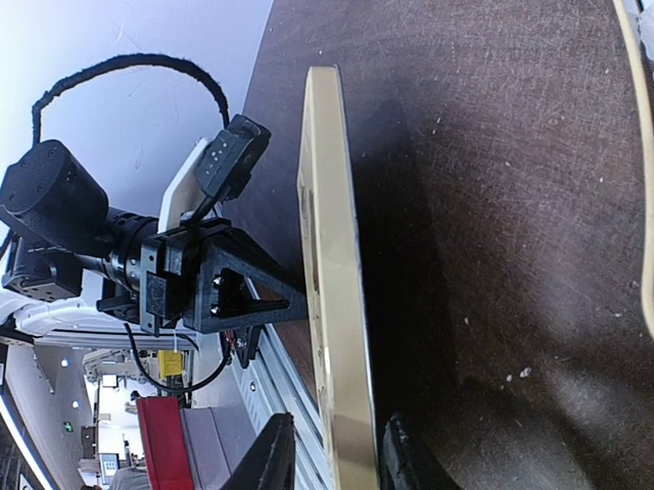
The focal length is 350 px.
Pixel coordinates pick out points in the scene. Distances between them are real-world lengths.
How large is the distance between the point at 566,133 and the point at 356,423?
0.110 metres

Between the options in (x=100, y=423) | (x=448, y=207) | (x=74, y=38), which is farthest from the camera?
(x=100, y=423)

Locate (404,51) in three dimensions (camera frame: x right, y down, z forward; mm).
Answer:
(39, -104, 166)

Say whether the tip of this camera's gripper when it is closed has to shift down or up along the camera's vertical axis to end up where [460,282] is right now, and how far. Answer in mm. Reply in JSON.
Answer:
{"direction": "up", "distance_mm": 39}

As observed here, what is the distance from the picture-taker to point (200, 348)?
23.60 inches

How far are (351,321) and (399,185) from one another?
94 mm

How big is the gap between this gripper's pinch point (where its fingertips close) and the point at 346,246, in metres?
0.054

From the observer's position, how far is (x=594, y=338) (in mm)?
81

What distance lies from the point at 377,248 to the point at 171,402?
49.5 centimetres

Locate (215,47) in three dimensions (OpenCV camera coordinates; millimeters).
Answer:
(-173, -289, 437)

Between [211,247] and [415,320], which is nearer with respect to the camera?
[415,320]

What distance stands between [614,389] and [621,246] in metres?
0.042

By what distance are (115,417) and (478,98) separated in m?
3.959

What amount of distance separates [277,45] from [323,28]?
5.07 inches

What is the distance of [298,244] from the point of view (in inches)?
10.28

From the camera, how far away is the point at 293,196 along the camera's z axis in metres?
0.277

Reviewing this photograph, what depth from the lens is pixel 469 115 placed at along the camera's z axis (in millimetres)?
129

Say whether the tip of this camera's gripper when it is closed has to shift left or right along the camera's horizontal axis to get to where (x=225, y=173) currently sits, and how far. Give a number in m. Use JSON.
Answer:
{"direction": "left", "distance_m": 0.065}

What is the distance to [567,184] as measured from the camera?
93mm

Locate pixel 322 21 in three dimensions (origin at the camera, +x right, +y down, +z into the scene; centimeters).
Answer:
(-0.8, -19.1, 25.8)

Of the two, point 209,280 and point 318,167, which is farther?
point 209,280

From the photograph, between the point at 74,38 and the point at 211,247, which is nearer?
the point at 211,247

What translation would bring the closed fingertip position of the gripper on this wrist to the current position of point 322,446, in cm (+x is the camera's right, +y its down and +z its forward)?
(-0.8, 8.6, 11.8)

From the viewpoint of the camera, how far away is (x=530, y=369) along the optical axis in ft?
0.326

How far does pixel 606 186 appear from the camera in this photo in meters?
0.081

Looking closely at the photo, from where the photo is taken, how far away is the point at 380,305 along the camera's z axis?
0.568 feet

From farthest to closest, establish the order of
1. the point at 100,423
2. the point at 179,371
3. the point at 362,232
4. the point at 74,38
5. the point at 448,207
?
the point at 100,423 > the point at 179,371 > the point at 74,38 > the point at 362,232 > the point at 448,207
